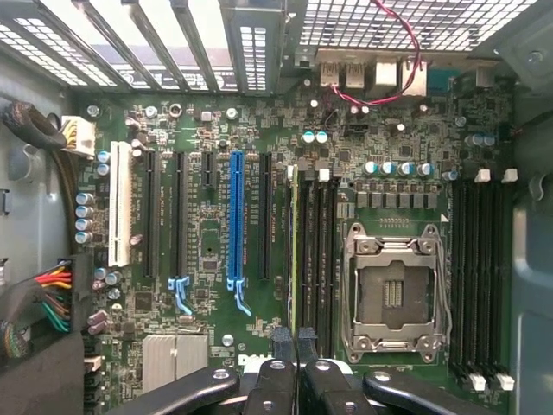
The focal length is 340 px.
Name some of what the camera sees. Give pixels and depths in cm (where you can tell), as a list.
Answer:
- motherboard (207, 252): 24.7 cm
- processor socket (393, 290): 24.8 cm
- ram (295, 252)

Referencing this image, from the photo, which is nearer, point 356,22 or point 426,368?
point 356,22

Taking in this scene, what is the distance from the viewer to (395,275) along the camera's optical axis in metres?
0.248

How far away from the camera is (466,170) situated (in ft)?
0.781

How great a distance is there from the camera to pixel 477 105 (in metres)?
0.254

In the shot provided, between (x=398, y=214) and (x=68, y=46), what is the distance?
231mm

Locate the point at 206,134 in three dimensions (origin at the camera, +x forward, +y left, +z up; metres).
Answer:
(0.247, 0.051, 0.056)

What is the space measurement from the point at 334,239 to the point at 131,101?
0.585ft

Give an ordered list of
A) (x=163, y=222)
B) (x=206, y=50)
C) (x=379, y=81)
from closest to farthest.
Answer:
(x=206, y=50)
(x=379, y=81)
(x=163, y=222)

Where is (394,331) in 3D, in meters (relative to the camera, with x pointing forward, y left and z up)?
(0.246, -0.086, -0.087)

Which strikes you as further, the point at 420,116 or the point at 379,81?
the point at 420,116

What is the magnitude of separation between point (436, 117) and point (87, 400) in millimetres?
324

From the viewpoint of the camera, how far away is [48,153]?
0.721 feet

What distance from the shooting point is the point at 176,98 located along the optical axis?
24.8 cm

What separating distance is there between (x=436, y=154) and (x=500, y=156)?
49 mm

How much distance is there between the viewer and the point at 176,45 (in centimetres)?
17.6

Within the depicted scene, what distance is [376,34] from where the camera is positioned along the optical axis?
7.78 inches

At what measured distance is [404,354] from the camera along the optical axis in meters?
0.250
